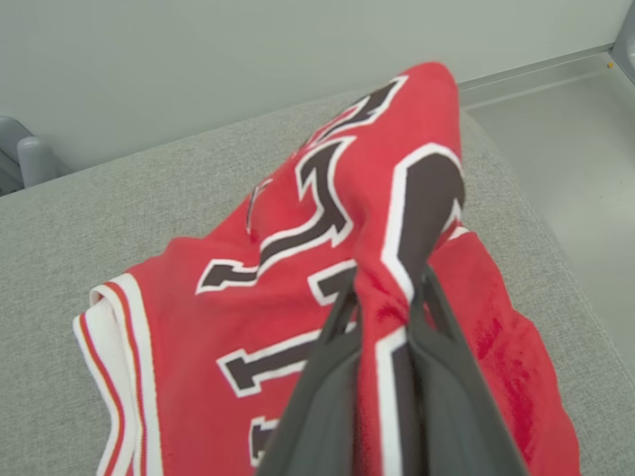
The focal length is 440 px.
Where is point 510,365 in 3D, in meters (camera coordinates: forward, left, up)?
(0.201, -0.092, -0.062)

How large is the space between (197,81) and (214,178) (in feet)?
1.011

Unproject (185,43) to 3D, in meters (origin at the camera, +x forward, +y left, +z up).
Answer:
(0.544, 0.156, 0.232)

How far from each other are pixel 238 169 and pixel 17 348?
6.63 inches

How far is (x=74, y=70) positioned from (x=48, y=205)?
282mm

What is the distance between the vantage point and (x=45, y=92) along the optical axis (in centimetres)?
55.0

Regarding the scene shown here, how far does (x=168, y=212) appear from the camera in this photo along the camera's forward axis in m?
0.305

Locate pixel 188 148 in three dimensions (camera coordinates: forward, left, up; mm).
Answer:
(342, 95, 66)

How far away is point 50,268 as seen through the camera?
29.6 cm

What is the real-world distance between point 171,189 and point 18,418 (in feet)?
0.519

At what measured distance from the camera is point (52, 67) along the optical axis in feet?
1.738

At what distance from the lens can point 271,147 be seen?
12.89 inches

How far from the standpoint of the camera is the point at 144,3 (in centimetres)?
49.7

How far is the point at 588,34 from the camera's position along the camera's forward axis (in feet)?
2.174

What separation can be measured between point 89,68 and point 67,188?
0.886 feet

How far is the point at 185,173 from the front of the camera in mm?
323

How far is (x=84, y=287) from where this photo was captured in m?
0.283

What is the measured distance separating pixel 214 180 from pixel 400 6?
400 millimetres
